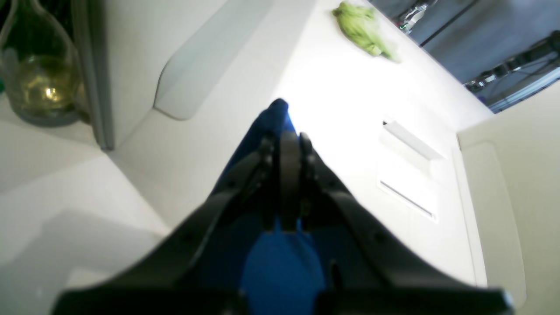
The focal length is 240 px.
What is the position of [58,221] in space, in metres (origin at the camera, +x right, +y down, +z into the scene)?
(-0.278, 0.076, 0.287)

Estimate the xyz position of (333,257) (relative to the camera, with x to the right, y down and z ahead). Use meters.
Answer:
(0.016, 0.032, 0.079)

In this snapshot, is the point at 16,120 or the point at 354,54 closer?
the point at 16,120

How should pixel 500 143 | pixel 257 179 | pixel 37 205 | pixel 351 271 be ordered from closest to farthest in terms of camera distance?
pixel 351 271 → pixel 257 179 → pixel 37 205 → pixel 500 143

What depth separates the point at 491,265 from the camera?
0.62 metres

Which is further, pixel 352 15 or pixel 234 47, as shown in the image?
pixel 352 15

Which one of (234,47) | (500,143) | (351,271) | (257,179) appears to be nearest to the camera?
(351,271)

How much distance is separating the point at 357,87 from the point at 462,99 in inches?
26.83

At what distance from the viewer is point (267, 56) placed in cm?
57.1

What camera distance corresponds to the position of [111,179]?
331 mm

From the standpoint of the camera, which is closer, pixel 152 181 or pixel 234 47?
pixel 152 181

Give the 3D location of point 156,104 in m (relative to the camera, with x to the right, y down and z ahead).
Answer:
(-0.213, -0.093, 0.394)

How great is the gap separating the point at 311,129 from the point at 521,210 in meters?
0.61

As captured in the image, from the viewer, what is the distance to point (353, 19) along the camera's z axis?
0.72 meters

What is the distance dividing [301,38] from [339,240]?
2.312 ft

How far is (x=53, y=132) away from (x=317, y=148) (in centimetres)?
44.1

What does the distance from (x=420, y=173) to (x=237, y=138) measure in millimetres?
521

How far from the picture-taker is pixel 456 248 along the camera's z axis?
1.960ft

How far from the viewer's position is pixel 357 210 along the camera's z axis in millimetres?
72

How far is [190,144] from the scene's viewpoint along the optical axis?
400mm

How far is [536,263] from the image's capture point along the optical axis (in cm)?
55.5

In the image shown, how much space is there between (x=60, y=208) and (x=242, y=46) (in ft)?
1.46

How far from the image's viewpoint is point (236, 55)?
52.3 cm
